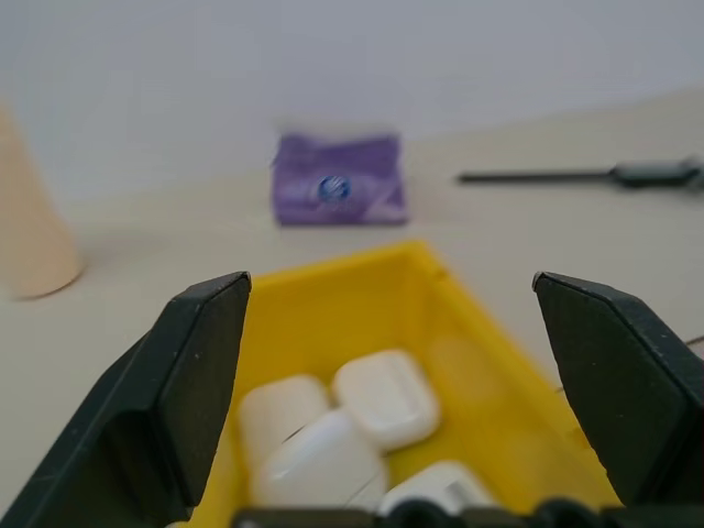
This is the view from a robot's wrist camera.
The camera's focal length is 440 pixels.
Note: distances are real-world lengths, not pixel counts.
How far from the spot at pixel <640, 329> is the spot at pixel <54, 306>? No need to be exact. Don't use digits.
Thirty-six centimetres

the spot at pixel <614, 361> vs the spot at pixel <398, 268>, which is further away
The spot at pixel <398, 268>

For the spot at pixel <373, 400> and the spot at pixel <187, 458>, which is farther from the camera?
The spot at pixel <373, 400>

For this image, determine the depth of the spot at pixel <640, 329>. No need to be exact. Don't use digits.
Seven centimetres

How far is the spot at pixel <54, 306> from me, looking through this camera? No need to be exact. Don't use digits.
Thirty-one centimetres

I'd like the distance from the camera to the spot at pixel <433, 277>. No need to be exact. Don't use digits.
Nineteen centimetres

How distant is the spot at pixel <614, 361> from the spot at pixel <373, 400>? No need to be exact. Don't use digits.
Fourteen centimetres

If you measured straight from the spot at pixel <398, 268> to the spot at pixel <433, 277> with a ruler, what would you get? No need to be exact. Don't use digits.
Three centimetres

